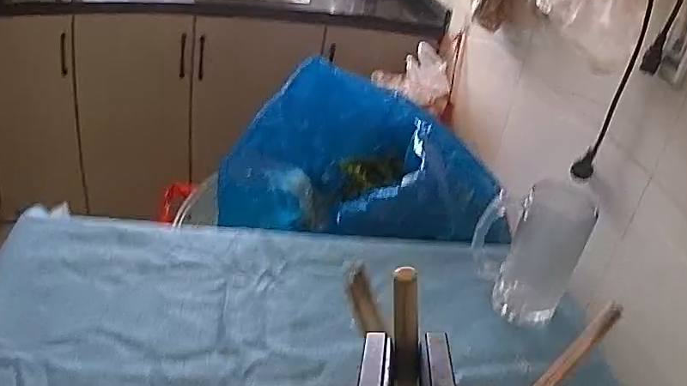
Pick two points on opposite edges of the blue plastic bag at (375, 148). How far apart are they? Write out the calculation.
True size ≈ 38.7 cm
Edge pixels: (240, 139), (474, 156)
Apparent size = √((474 − 240)² + (156 − 139)²) = 235 px
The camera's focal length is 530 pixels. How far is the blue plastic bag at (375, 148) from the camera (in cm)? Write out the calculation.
Depth = focal length × true size / apparent size = 530 × 38.7 / 235 = 87.3 cm
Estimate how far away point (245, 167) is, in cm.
77.3
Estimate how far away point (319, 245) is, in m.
0.63
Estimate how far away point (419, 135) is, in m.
0.82
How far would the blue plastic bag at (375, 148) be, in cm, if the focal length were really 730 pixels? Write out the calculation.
Depth = focal length × true size / apparent size = 730 × 38.7 / 235 = 120.2 cm
